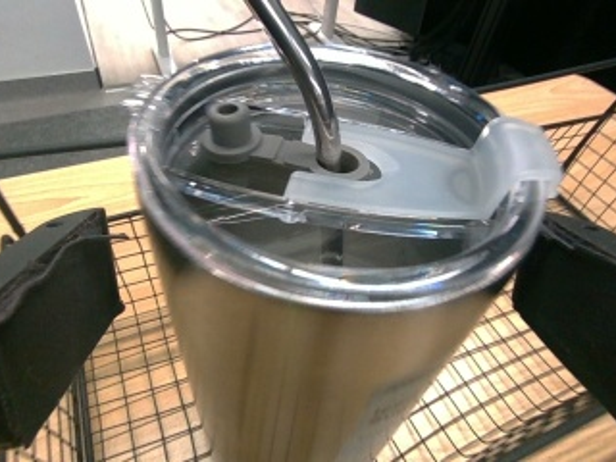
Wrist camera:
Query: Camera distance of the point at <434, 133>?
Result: Approximately 0.107 m
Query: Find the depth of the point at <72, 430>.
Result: Approximately 0.188 m
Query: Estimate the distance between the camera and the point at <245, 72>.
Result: Approximately 0.089 m
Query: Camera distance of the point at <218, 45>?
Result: Approximately 1.833 m
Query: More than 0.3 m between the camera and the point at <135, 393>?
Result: No
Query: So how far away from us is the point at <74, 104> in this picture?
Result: Approximately 1.445 m
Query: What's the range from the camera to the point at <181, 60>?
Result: Approximately 1.717 m
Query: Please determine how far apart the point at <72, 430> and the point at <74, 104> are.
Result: Approximately 1.549 m
